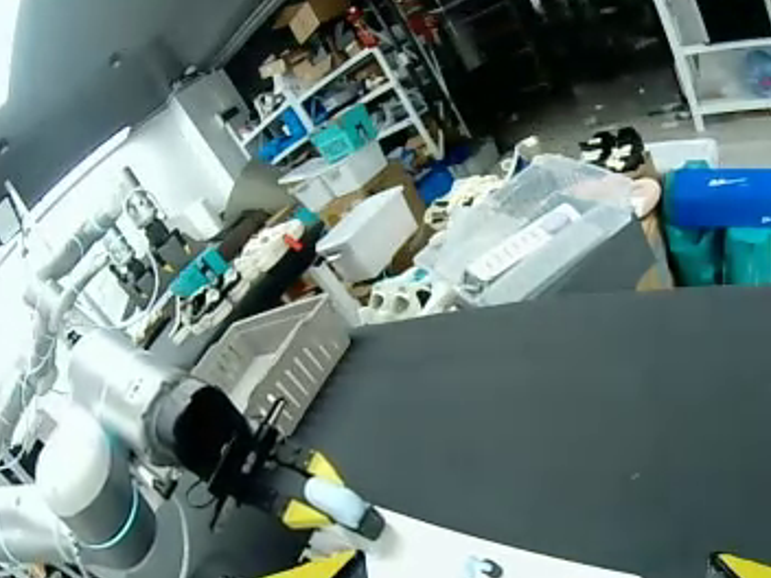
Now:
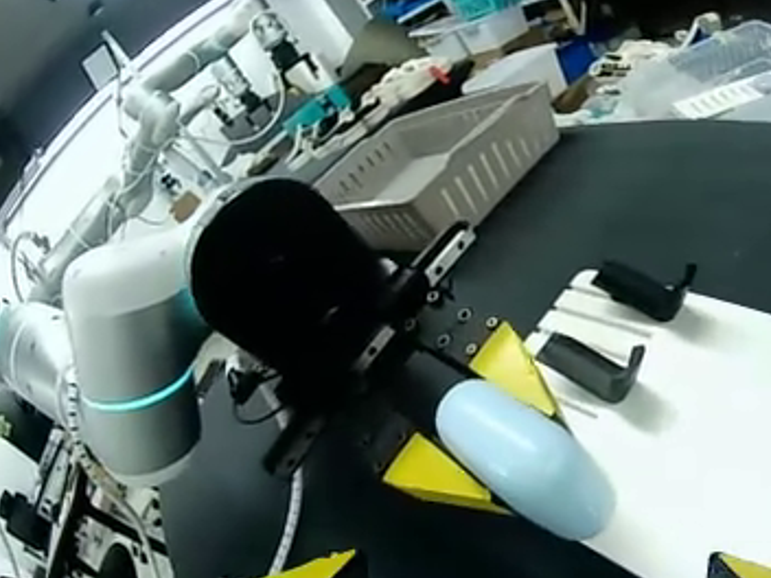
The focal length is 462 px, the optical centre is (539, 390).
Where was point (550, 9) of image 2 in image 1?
[409, 137]
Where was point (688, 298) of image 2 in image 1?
[394, 517]
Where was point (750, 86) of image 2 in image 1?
[540, 228]
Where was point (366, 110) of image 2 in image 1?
[229, 287]
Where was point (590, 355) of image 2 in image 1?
hidden
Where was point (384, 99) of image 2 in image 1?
[245, 273]
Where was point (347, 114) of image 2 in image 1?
[213, 293]
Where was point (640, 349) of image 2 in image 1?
hidden
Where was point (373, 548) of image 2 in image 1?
out of view
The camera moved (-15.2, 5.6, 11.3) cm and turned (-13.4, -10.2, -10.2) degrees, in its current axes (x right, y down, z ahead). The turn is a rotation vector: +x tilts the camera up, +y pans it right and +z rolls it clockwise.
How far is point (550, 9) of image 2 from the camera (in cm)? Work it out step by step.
In image 1: (409, 137)
Lens distortion: too large to triangulate
Estimated depth ≈ 271.3 cm
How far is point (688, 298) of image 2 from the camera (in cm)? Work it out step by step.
In image 1: (394, 517)
Lens distortion: too large to triangulate
Estimated depth ≈ 26.7 cm
